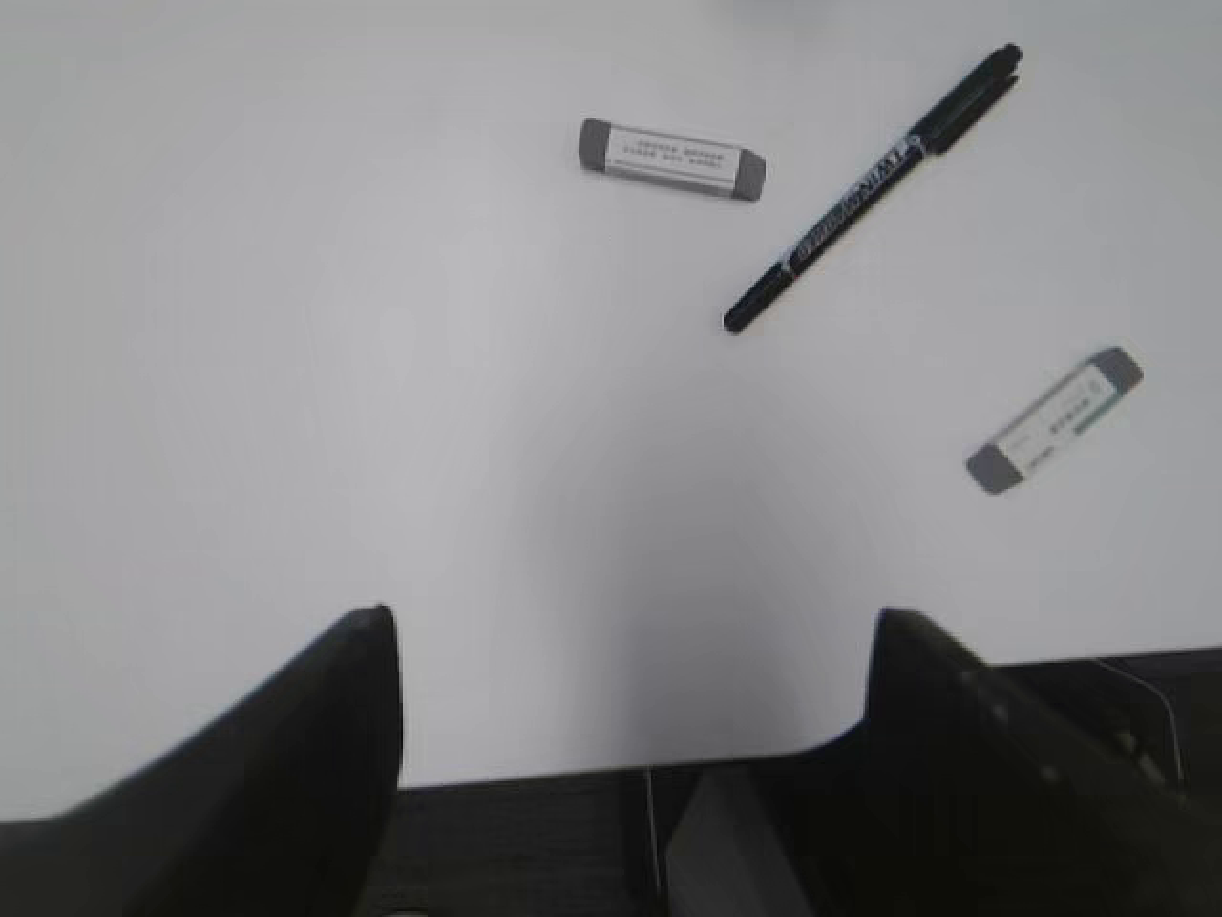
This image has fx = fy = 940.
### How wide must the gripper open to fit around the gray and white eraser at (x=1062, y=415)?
0.7 inches

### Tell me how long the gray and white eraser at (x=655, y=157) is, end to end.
2.6 inches

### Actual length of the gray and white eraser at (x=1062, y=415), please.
2.6 inches

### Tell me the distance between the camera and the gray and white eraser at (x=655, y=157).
12.7 inches

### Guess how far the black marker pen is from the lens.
12.8 inches

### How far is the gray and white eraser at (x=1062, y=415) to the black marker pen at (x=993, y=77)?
4.7 inches

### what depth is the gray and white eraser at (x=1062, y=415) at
12.7 inches

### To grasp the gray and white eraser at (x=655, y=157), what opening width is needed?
0.6 inches

